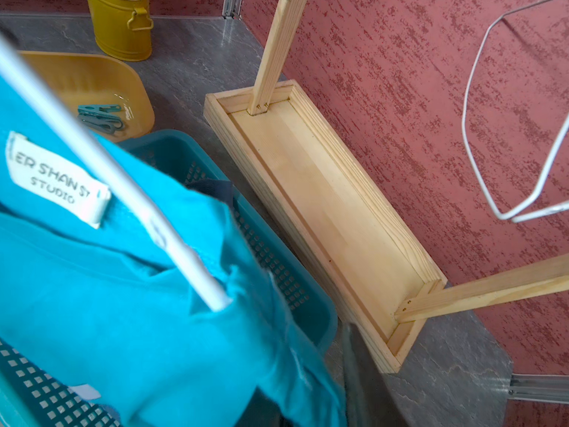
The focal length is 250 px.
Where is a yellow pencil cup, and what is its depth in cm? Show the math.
Position in the image: (123, 24)
Edges: (92, 22), (149, 15)
Span in the image = √((149 − 92)² + (22 − 15)²) = 57 px
True span ≈ 9.7 cm
Distance from the camera = focal length × true span ÷ span in the image = 250 × 9.7 ÷ 57 = 42.5 cm
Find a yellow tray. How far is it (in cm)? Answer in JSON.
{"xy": [86, 78], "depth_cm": 41.2}
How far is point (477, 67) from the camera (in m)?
0.421
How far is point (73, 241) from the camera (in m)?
0.125
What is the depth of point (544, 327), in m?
0.512
